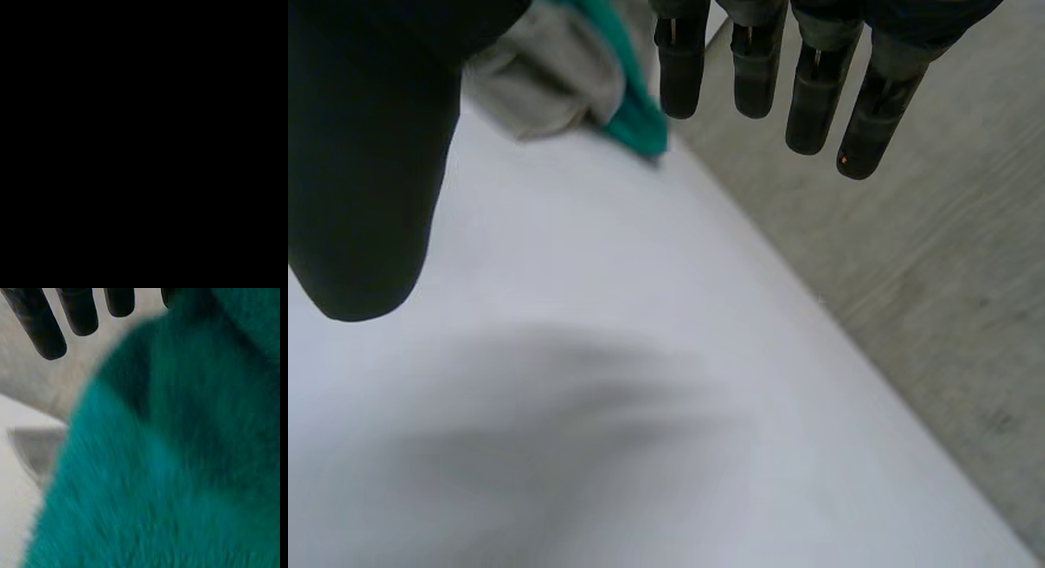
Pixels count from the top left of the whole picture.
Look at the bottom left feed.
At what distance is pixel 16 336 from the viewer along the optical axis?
0.50 metres

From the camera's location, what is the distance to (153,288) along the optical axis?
50.5cm

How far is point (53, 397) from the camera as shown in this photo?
0.53 metres

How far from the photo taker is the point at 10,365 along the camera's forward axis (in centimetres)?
50.5

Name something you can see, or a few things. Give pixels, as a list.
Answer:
- fleece [234, 480]

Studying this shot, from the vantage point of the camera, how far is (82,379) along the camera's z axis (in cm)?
52.7

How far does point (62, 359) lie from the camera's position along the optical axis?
516 millimetres

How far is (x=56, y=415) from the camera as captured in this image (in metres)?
0.54

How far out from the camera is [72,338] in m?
0.51
